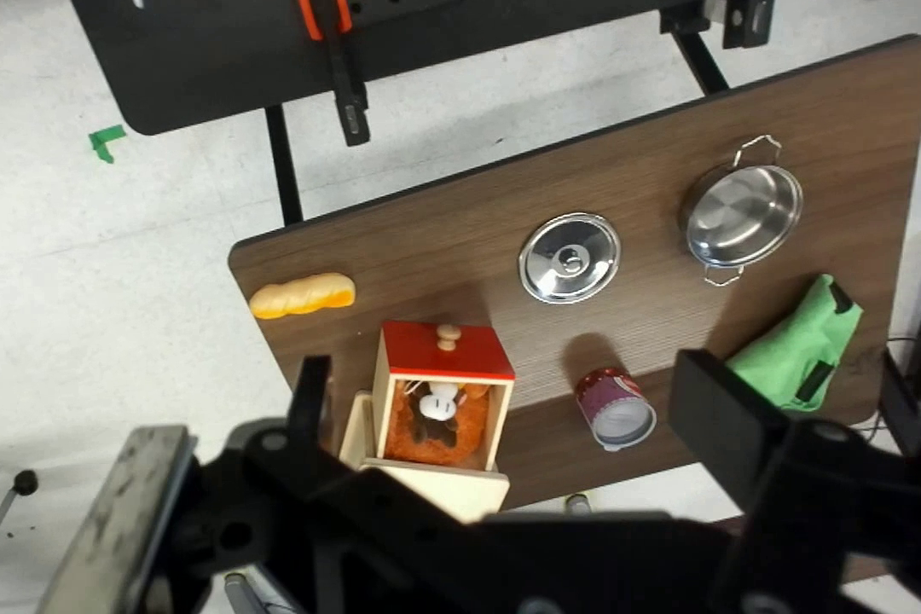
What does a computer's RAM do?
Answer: It temporarily holds the data and programs that the computer is currently using.
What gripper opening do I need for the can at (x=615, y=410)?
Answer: Best guess: 0.062 metres.
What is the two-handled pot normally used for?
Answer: Cooking food
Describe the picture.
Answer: A view past a dark gripper shows a wooden table holding various items, including metal cookware, a small box with a plush toy inside, a toy bread and a green cloth item.
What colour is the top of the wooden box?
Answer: The top of the box is red.
